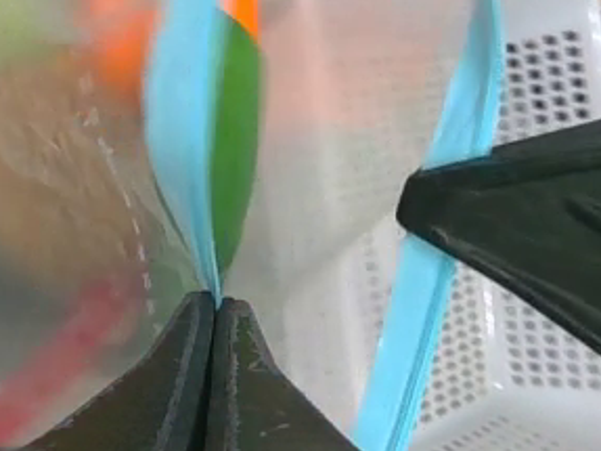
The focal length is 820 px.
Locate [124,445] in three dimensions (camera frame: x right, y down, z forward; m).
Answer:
(-0.018, 0.022, 0.081)

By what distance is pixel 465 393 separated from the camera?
0.60 meters

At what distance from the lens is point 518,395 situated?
2.023 feet

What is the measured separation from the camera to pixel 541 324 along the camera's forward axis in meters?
0.60

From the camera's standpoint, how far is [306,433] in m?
0.09

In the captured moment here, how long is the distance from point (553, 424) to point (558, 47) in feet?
0.87

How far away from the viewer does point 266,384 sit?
0.332 feet

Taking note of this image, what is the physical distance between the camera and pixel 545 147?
0.581ft

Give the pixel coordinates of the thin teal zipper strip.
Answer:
(185, 66)

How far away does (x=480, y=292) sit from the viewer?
2.023ft

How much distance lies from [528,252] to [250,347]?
8.8 cm

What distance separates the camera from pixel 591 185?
174mm

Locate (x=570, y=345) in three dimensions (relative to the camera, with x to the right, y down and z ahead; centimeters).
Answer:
(19.0, 8.4, 59.1)

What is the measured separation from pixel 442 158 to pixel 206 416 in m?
0.12

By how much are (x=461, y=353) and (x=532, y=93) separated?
7.55 inches
